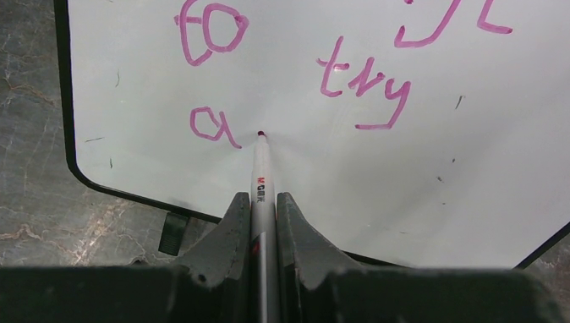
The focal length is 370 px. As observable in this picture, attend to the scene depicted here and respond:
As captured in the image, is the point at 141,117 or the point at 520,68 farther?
the point at 141,117

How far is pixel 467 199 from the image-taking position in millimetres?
214

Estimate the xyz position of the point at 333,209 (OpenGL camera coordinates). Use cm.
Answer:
(2.9, -2.9, -22.3)

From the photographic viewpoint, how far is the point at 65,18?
162 millimetres

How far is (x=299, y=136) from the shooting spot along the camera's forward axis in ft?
0.636

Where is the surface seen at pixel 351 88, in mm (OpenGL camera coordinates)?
(32, 35, -176)

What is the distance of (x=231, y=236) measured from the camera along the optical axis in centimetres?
9.8

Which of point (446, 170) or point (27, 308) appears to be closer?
point (27, 308)

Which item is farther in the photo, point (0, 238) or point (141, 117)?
point (0, 238)

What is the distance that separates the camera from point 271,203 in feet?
0.463

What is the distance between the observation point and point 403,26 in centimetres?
15.8

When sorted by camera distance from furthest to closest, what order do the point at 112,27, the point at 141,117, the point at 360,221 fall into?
the point at 360,221, the point at 141,117, the point at 112,27

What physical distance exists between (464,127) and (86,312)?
0.191 meters

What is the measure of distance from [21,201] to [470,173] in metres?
0.280

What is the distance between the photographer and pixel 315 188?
0.705 ft

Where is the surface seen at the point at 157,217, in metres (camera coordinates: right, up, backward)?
(-0.088, -0.039, -0.250)

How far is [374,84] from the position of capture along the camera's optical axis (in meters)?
0.175

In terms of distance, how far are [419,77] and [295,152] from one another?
0.072 m

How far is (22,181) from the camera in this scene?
237 millimetres

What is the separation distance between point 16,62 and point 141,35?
6.03 inches

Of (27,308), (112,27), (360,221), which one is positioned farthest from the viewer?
(360,221)

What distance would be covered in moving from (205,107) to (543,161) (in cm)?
17.9

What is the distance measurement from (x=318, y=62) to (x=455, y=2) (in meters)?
0.061
